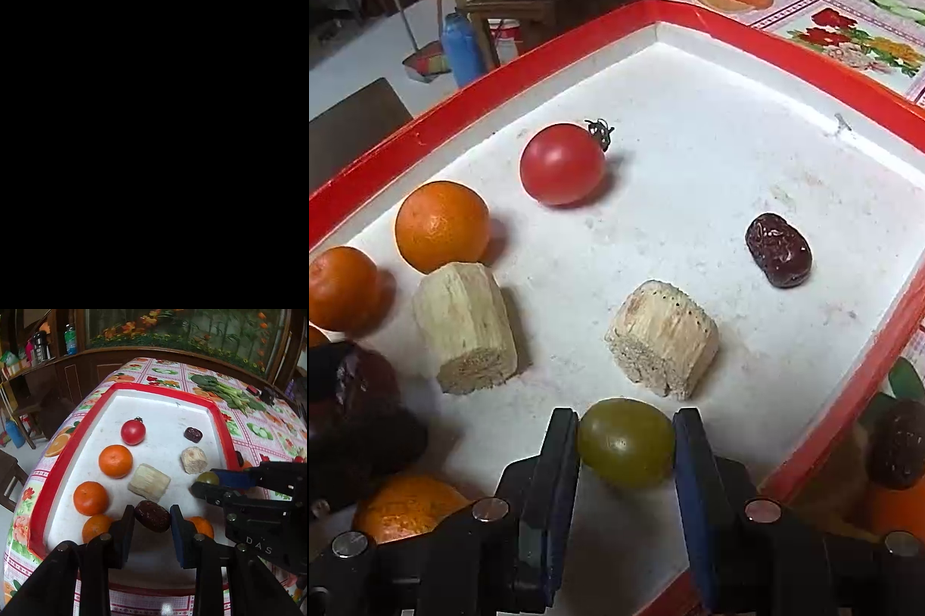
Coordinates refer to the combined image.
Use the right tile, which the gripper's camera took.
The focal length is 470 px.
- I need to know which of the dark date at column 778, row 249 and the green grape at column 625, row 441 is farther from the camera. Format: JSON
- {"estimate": "dark date"}
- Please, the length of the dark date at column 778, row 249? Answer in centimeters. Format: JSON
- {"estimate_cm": 2.7}
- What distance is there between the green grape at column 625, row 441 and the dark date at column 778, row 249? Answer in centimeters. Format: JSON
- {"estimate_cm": 8.0}
